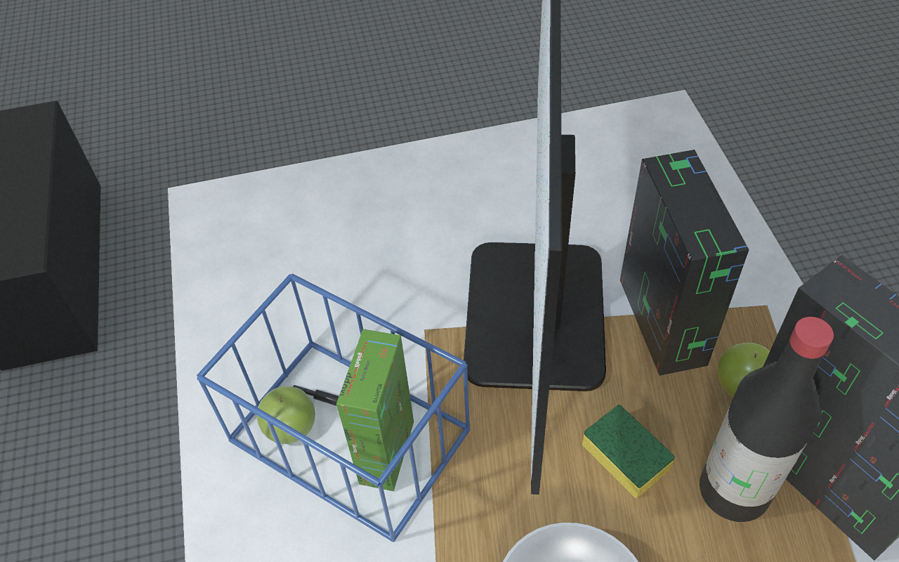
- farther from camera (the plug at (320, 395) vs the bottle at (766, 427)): the plug
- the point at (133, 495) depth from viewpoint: 170.9 cm
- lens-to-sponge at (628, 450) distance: 95.6 cm
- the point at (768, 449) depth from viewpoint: 80.8 cm
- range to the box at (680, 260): 90.6 cm
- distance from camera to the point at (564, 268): 99.1 cm
